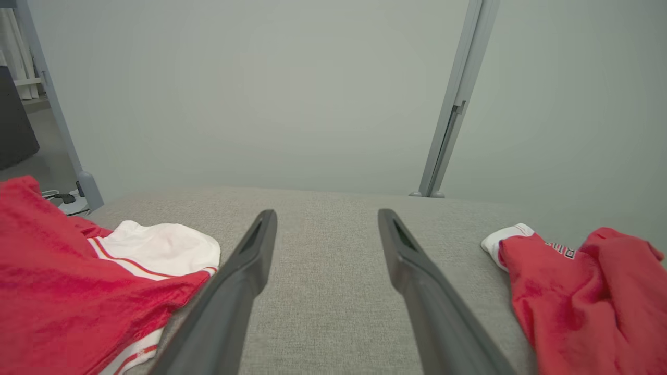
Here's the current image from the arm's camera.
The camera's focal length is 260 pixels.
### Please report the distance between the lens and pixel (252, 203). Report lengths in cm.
Approximately 37.6 cm

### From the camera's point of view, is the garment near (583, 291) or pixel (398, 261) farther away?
The garment near (583, 291)

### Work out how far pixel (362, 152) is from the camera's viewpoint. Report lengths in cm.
Approximately 69.3 cm

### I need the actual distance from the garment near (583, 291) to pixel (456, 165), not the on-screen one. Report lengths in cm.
Approximately 56.9 cm

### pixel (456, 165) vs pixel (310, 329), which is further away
Pixel (456, 165)

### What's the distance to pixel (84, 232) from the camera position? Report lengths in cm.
Approximately 25.6 cm

